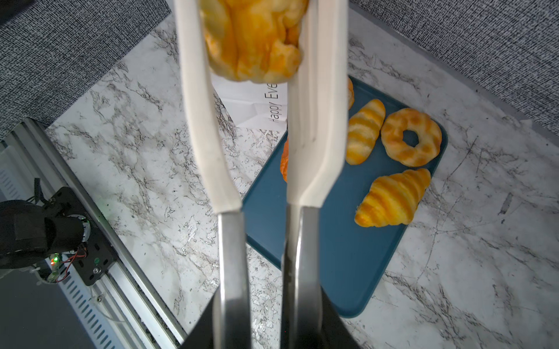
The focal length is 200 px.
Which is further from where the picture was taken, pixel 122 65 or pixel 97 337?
pixel 122 65

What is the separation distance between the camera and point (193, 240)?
1.258 ft

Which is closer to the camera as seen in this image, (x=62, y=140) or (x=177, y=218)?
(x=177, y=218)

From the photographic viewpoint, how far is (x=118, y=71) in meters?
0.484

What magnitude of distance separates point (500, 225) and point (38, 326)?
0.867 metres

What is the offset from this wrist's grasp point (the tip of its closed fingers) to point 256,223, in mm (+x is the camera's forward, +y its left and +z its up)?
(281, 27, -50)

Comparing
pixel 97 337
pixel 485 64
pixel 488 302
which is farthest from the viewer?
pixel 485 64

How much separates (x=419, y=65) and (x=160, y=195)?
60.6 cm

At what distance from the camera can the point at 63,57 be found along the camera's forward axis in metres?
0.462

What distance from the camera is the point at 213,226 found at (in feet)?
1.264

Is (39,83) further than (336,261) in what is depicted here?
Yes

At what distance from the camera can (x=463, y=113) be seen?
388 millimetres

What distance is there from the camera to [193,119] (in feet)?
0.179

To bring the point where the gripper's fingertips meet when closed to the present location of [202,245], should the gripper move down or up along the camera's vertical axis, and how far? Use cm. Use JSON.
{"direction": "down", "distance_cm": 9.1}

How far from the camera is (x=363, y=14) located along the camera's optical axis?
464mm

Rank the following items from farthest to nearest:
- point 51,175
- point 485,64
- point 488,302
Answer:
point 51,175, point 485,64, point 488,302

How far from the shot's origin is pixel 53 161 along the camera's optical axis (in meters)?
0.445

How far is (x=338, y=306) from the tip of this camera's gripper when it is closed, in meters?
0.317

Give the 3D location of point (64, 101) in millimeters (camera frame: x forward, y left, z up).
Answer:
(516, 546, 164)

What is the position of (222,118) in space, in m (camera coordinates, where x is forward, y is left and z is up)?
(0.433, 0.107, 0.101)

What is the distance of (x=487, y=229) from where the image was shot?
0.342 metres

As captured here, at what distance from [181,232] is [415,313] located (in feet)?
1.432

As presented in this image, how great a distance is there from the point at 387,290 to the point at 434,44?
1.592 ft

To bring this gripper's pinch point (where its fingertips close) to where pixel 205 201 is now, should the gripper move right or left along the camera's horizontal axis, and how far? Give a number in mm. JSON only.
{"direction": "left", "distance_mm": 133}

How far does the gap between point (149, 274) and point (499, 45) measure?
0.769m

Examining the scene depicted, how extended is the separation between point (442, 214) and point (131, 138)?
649 millimetres

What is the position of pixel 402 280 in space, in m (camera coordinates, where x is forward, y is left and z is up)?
(0.338, -0.228, -0.183)
